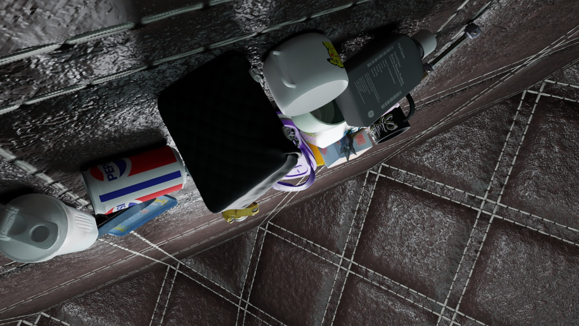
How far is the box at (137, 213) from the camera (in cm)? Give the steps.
Edges: (98, 237), (170, 195)
True size ≈ 18.1 cm
Size in the image = √((170 - 98)² + (237 - 195)²) = 83 px
Focal length ≈ 420 px
Depth = focal length · true size / size in the image = 420 · 18.1 / 83 = 91.6 cm
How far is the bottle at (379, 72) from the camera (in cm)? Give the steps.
Edges: (339, 109), (431, 33)
True size ≈ 16.9 cm
Size in the image = √((431 - 339)² + (109 - 33)²) = 119 px
Depth = focal length · true size / size in the image = 420 · 16.9 / 119 = 59.6 cm
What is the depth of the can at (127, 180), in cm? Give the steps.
Edges: (87, 194), (182, 162)
True size ≈ 14.7 cm
Size in the image = √((182 - 87)² + (194 - 162)²) = 100 px
Depth = focal length · true size / size in the image = 420 · 14.7 / 100 = 61.7 cm
